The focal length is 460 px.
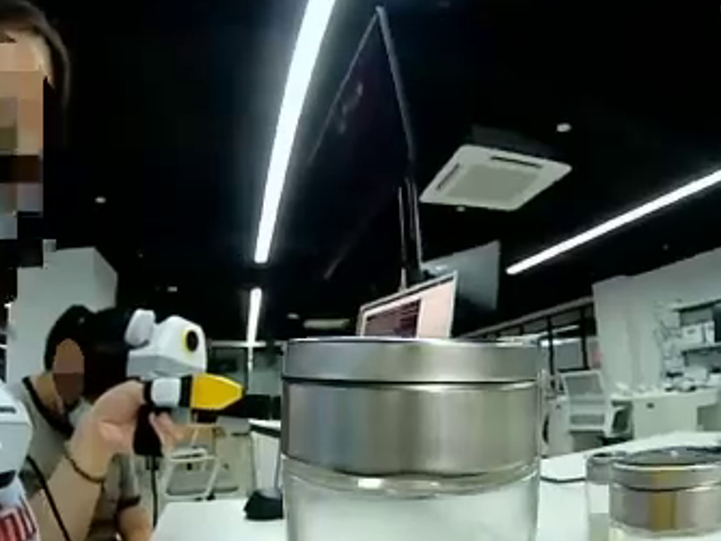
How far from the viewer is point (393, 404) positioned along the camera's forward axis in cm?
7.1

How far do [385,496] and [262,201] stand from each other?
4.032 m

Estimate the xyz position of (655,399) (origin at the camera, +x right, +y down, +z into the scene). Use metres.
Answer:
(2.222, 0.907, 2.815)

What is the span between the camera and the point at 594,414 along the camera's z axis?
3.310 meters

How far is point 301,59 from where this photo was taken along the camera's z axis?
2091 millimetres

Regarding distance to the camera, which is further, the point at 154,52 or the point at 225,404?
the point at 154,52

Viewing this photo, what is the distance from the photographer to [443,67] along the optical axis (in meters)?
2.446

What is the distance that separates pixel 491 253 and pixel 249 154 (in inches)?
80.98

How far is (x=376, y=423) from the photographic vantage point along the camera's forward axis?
72 millimetres

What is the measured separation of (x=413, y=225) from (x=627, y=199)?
3829mm

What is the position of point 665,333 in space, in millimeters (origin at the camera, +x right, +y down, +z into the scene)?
(3571, 606, 4451)

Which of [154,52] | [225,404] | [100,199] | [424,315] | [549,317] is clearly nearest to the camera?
[225,404]

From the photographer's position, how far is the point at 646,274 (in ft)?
15.821

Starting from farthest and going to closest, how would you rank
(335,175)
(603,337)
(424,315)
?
(603,337) > (335,175) > (424,315)

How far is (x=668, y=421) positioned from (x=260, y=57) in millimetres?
3700

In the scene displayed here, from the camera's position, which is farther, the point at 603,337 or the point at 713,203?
the point at 603,337

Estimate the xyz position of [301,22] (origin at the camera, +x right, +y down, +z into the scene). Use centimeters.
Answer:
(-30.1, -116.8, 189.1)

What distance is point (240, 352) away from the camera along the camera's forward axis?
5.191 m

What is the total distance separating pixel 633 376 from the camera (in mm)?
4603

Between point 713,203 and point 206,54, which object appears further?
point 713,203

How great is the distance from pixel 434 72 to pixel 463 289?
133.6 cm

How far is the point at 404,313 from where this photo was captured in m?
0.895

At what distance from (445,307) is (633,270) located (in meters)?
5.331
